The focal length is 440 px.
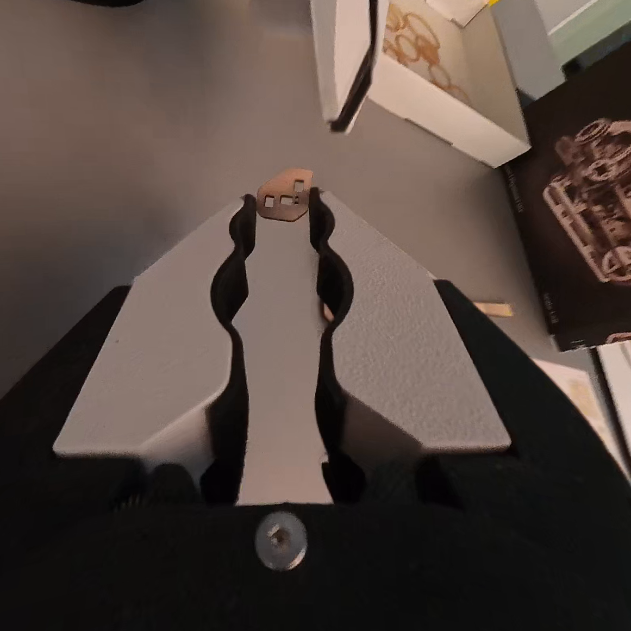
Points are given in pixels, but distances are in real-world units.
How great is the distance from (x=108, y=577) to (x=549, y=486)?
0.056 m

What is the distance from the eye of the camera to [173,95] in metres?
0.195

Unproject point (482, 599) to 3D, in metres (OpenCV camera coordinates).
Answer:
(0.017, 0.028, 0.053)

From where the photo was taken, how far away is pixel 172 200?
7.20 inches

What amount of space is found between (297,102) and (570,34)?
360.0 centimetres

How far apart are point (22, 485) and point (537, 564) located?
0.211 feet

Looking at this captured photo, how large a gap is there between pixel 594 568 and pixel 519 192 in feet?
1.184

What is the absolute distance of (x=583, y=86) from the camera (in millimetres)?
322

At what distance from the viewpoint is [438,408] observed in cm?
7.4

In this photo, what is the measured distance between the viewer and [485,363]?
82 mm

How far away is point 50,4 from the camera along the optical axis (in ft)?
0.545

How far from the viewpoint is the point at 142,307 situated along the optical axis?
3.47 inches

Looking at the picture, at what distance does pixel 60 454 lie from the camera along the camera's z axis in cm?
6.6

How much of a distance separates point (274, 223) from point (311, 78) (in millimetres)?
117

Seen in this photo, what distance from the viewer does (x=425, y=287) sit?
96 mm

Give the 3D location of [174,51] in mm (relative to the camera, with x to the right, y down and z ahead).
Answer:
(-73, -137, 201)

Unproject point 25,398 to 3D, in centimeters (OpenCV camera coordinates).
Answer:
(-4.7, 1.3, 7.2)
